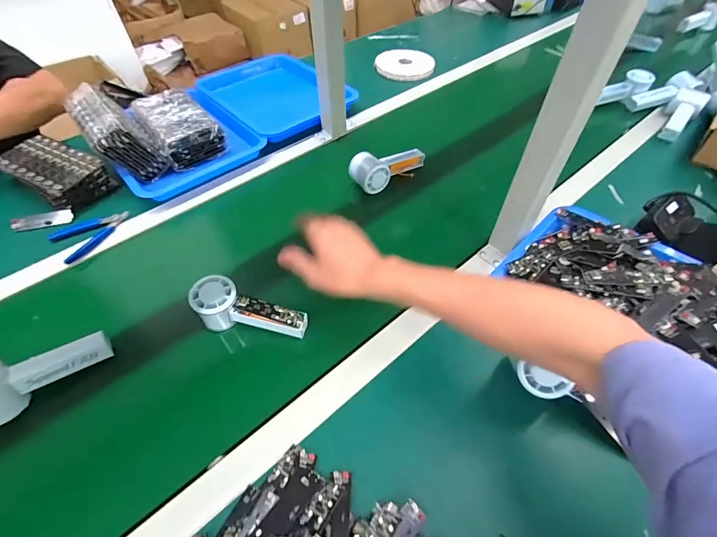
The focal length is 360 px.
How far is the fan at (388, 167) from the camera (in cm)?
67.6
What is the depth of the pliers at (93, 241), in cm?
59.0
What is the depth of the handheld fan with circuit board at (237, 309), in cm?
47.0
